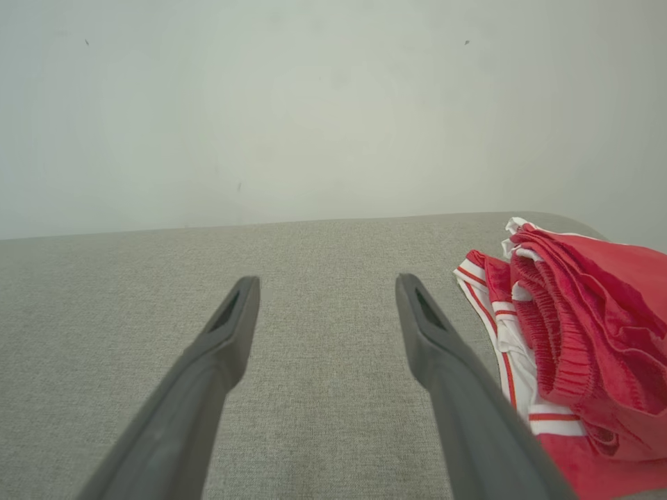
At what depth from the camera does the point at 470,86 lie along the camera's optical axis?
21.28 inches

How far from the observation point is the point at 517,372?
0.211 m

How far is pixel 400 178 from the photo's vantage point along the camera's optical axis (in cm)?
61.1

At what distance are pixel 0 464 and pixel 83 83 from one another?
577mm

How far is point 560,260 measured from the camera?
0.656 feet

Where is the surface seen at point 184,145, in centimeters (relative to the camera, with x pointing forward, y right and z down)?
(59.5, -25.6, -18.0)

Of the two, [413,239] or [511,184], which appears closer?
[413,239]

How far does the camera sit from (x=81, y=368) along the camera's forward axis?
24.4cm

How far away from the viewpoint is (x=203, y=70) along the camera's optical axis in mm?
541

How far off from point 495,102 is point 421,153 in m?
0.137

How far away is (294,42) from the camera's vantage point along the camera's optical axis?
1.710ft

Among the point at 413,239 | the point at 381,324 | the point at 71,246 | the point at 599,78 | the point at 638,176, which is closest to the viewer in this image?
the point at 381,324

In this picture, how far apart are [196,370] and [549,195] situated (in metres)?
0.707

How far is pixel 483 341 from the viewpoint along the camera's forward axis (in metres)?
0.241

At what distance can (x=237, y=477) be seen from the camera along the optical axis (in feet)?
0.575

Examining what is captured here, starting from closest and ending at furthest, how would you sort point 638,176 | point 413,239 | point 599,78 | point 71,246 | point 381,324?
point 381,324 → point 413,239 → point 71,246 → point 599,78 → point 638,176

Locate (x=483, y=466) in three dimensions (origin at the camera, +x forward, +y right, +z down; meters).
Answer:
(0.055, 0.026, 0.038)

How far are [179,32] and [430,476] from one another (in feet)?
2.073

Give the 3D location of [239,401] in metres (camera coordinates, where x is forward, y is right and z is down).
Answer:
(0.212, -0.061, 0.098)

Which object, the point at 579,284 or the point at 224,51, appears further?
the point at 224,51

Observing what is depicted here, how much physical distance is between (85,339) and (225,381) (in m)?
0.262

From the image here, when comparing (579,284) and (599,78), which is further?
(599,78)

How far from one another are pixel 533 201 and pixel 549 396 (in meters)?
0.552
